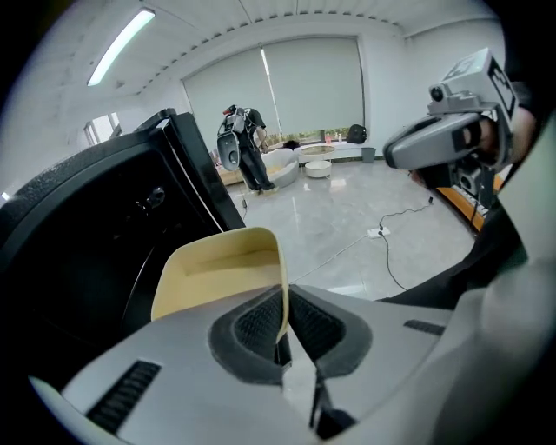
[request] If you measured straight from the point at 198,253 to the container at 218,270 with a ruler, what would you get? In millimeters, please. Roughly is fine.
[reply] 35
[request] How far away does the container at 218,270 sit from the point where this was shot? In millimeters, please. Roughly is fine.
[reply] 151
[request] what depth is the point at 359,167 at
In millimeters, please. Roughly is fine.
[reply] 2256
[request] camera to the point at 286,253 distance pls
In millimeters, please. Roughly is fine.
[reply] 1205
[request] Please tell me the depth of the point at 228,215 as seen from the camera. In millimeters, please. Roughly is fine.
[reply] 282
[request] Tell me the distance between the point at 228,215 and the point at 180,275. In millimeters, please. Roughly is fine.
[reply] 162
